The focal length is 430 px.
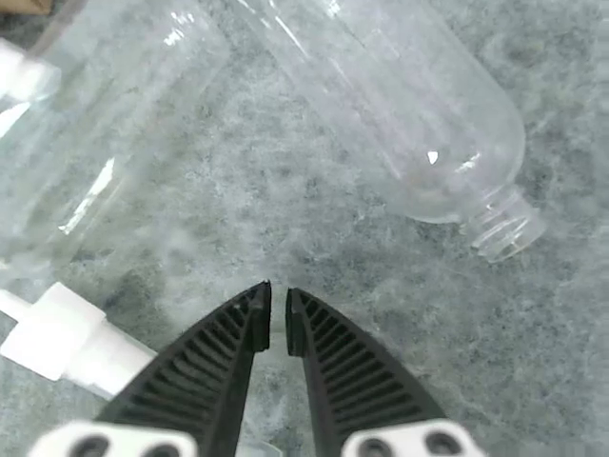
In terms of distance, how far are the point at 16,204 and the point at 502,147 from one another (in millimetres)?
167

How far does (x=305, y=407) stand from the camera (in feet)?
0.44

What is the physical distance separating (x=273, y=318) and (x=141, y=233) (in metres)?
0.05

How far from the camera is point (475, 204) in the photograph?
0.469 ft

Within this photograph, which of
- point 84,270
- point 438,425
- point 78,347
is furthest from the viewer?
point 84,270

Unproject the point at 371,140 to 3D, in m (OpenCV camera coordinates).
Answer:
(0.020, -0.031, 0.147)

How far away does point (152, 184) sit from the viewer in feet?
0.49

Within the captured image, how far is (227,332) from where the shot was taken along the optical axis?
108 mm

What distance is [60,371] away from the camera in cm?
11.6

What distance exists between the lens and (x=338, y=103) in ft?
0.49

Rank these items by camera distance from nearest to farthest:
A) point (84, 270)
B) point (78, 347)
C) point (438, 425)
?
point (438, 425)
point (78, 347)
point (84, 270)

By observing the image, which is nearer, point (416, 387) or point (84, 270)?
point (416, 387)

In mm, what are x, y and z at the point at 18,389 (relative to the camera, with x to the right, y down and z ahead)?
(-96, 52, 139)

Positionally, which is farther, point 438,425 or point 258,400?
point 258,400

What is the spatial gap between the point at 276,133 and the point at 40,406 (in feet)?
0.39

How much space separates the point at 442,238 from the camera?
14.1 cm

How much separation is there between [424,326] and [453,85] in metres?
0.08

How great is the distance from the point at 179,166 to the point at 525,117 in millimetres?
119

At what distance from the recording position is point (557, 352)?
0.13 m

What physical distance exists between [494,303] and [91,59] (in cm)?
16.5

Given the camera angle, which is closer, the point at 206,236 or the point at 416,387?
the point at 416,387

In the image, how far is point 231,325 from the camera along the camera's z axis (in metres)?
0.11

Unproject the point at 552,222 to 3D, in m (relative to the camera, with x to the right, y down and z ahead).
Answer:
(0.078, -0.002, 0.140)
